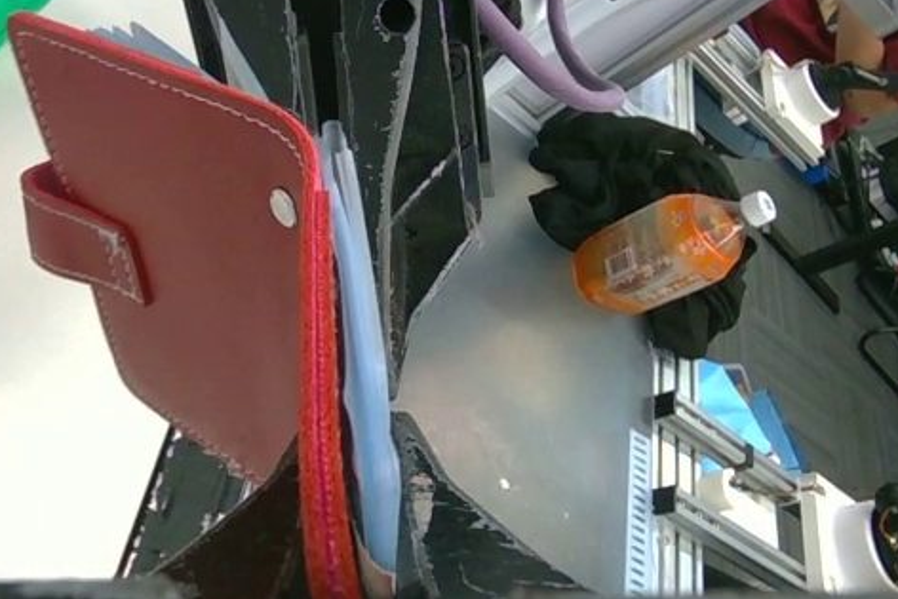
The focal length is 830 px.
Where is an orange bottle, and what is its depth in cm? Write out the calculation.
Location: (651, 259)
Edge pixels: (583, 293), (772, 198)
Size in the image = √((772 − 583)² + (293 − 198)²) = 212 px
Physical size ≈ 20.3 cm
Depth = focal length × physical size / size in the image = 830 × 20.3 / 212 = 79.5 cm
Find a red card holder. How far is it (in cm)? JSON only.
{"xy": [193, 154], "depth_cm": 12.2}
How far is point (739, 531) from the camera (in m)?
0.89
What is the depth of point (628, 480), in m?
0.83
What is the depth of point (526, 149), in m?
0.92
